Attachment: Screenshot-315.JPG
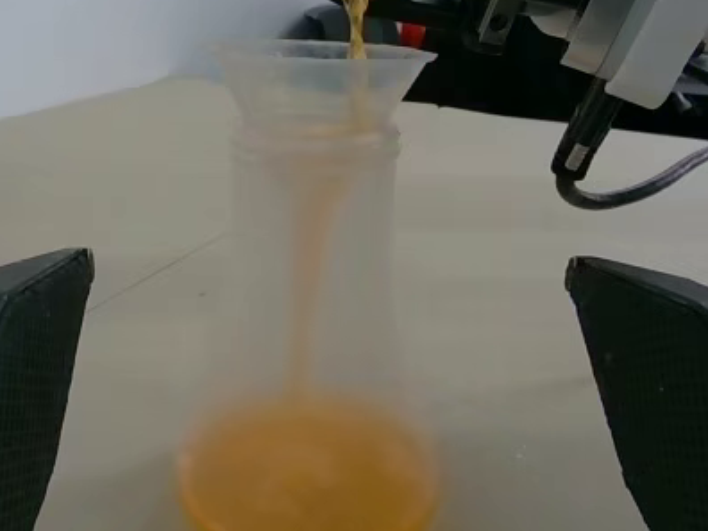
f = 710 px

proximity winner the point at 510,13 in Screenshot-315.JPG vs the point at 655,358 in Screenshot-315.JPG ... point at 655,358 in Screenshot-315.JPG
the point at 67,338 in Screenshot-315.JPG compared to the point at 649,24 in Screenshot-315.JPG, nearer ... point at 67,338 in Screenshot-315.JPG
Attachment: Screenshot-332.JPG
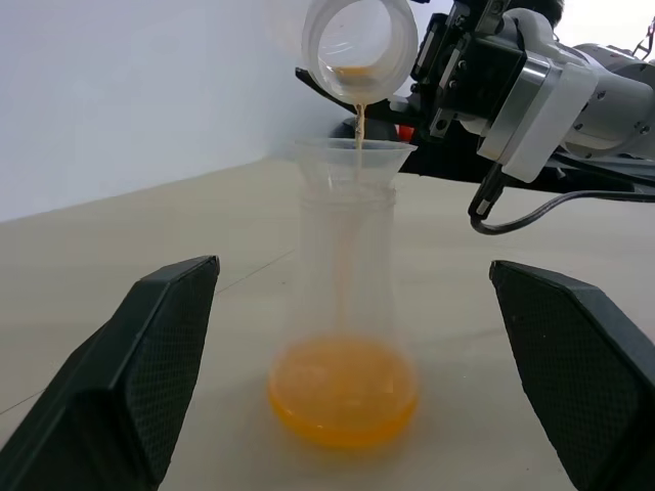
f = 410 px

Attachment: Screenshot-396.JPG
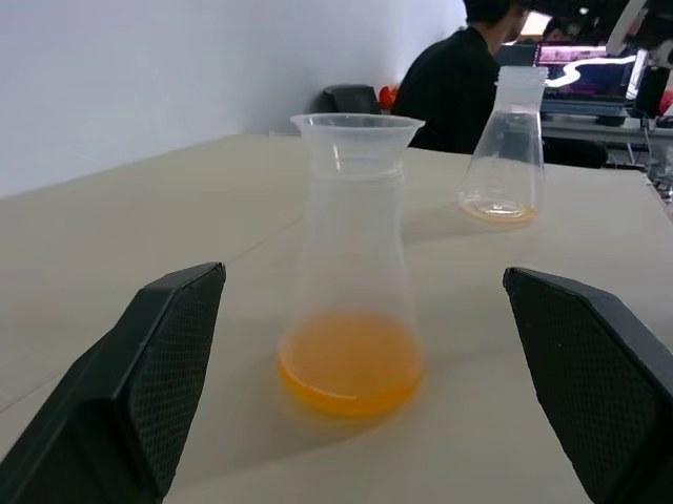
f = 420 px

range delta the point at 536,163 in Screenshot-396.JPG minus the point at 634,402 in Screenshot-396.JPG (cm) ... 36.0
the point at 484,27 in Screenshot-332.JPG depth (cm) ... 18.5
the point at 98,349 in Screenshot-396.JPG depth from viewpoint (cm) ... 6.2
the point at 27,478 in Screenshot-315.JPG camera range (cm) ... 7.3
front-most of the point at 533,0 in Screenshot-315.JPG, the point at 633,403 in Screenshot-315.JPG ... point at 633,403 in Screenshot-315.JPG
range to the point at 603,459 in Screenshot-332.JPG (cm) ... 6.4
